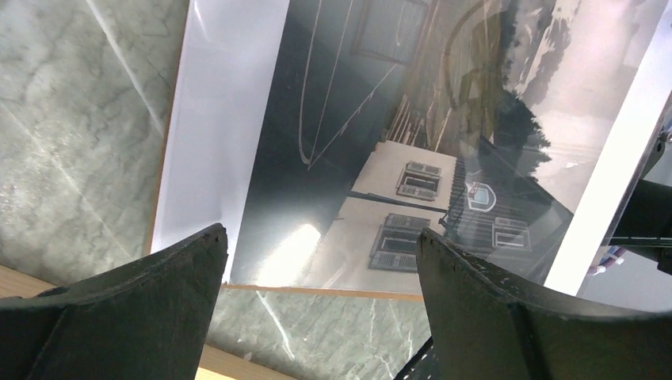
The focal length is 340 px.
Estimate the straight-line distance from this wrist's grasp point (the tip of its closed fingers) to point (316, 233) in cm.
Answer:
3.3

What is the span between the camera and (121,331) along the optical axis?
0.07m

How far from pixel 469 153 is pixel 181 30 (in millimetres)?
157

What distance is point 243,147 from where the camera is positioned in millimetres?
155

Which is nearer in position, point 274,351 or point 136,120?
point 136,120

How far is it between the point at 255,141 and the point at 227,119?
0.60 inches

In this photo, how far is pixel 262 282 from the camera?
0.18 metres

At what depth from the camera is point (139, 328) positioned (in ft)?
0.27

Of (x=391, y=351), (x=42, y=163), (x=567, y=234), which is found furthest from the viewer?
(x=391, y=351)

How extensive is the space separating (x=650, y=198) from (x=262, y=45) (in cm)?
32.6

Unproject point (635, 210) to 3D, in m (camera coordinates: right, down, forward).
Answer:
(0.250, 0.016, 0.281)

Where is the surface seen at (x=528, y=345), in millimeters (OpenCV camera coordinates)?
(36, 29, 63)

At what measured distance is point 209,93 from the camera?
143 mm

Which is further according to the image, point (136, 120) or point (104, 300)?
point (136, 120)

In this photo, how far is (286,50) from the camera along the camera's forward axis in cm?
14.8

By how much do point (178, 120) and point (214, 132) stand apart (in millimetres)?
15

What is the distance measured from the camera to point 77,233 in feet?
0.47

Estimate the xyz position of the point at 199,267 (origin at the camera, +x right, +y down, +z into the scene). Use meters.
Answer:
(-0.047, 0.026, 0.117)

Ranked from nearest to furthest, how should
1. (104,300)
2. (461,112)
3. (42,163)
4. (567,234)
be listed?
(104,300), (42,163), (461,112), (567,234)

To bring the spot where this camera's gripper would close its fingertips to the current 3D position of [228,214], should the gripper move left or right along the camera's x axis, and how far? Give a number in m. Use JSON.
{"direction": "left", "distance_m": 0.044}

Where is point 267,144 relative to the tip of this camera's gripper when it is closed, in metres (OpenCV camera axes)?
(-0.025, -0.039, 0.009)

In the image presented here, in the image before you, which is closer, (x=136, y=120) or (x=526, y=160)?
(x=136, y=120)

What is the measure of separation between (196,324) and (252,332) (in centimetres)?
9.5

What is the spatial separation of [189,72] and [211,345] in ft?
0.48

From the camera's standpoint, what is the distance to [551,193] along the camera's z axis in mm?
226

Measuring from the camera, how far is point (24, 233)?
0.14m

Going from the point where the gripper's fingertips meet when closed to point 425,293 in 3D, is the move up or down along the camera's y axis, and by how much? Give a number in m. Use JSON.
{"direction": "down", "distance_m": 0.022}
